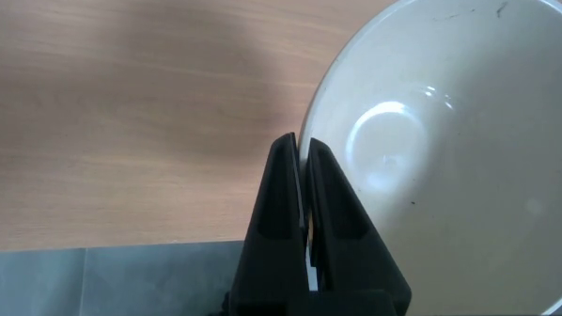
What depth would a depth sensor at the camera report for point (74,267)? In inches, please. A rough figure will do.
Its depth is about 32 inches.
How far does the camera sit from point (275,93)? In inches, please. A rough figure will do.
Around 12 inches.
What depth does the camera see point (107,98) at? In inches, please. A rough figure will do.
Its depth is about 10 inches.
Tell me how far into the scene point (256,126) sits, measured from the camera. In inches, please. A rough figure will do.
It's 12 inches away.
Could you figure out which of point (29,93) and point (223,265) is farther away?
Point (223,265) lies farther out.
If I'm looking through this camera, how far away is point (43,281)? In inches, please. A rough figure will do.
Maybe 26 inches.
